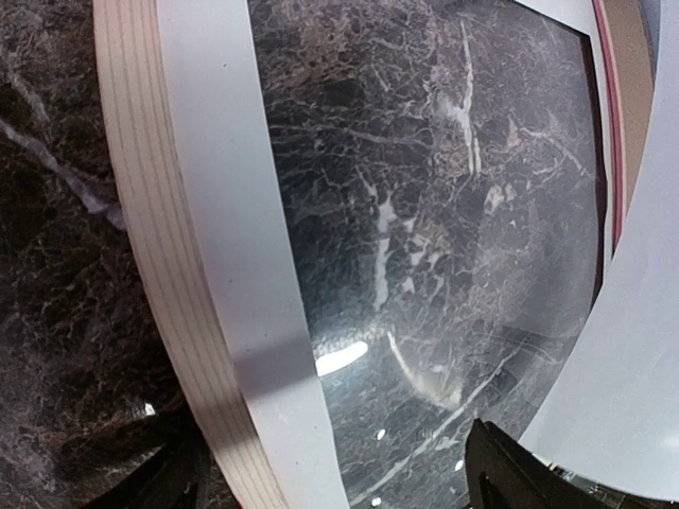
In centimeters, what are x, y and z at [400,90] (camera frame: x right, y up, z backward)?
(2.5, 5.9, -11.9)

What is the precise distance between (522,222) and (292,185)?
5.16 inches

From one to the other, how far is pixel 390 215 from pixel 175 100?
79mm

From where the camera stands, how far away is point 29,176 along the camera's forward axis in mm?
67

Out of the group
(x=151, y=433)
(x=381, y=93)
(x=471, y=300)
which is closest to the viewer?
(x=151, y=433)

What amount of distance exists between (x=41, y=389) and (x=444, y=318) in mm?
150

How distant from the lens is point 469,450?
0.090 meters

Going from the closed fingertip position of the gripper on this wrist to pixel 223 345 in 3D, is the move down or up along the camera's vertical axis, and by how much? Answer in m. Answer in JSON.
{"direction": "up", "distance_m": 0.030}

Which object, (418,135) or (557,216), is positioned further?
(557,216)

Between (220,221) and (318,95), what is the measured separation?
4.8cm

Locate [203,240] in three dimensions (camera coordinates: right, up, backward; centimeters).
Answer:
(-3.3, 0.4, -9.0)

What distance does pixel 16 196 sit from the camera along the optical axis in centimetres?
6.6

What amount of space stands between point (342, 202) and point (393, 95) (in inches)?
1.69

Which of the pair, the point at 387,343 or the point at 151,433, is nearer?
the point at 151,433

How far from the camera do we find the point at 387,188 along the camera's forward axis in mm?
123

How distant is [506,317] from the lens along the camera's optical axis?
0.179m

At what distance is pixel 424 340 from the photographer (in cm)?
14.6

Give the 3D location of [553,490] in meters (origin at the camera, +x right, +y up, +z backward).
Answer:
(0.045, -0.047, -0.053)

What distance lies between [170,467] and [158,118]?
82 mm

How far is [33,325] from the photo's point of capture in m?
0.072

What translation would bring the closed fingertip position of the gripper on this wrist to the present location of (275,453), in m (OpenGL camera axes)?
(-0.021, -0.014, -0.019)

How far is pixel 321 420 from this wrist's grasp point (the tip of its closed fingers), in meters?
0.033

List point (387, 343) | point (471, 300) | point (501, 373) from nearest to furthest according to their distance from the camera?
1. point (387, 343)
2. point (471, 300)
3. point (501, 373)

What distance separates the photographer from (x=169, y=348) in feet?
0.275

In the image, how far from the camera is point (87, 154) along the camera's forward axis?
0.243 feet

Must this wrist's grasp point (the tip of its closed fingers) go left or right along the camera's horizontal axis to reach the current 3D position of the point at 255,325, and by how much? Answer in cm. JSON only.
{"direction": "left", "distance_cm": 2.4}

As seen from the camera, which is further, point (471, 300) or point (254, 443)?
point (471, 300)
